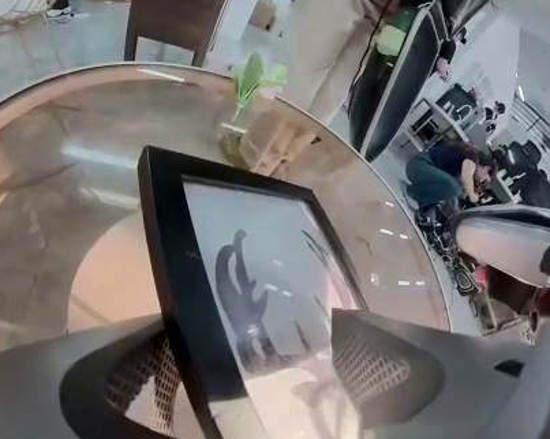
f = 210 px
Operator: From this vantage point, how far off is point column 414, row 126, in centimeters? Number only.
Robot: 263.3
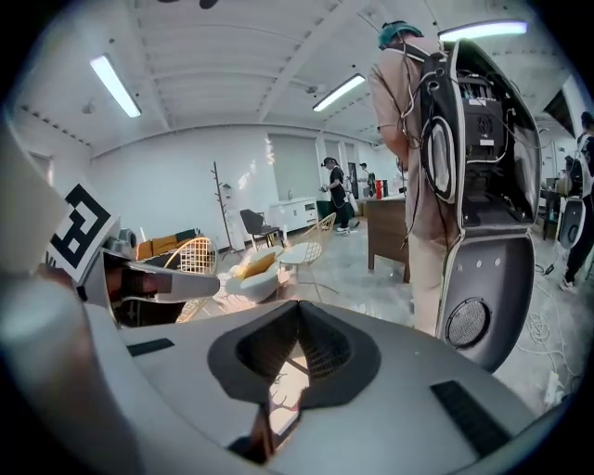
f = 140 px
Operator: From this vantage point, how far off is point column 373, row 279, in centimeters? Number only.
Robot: 122.3
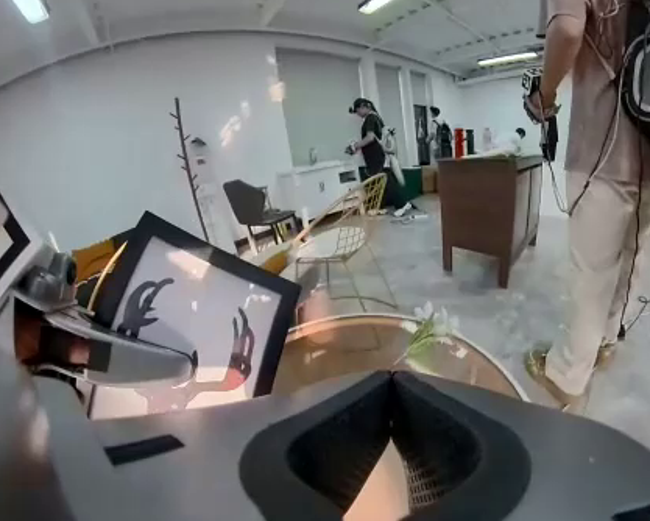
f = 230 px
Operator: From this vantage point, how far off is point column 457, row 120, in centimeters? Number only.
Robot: 425.3
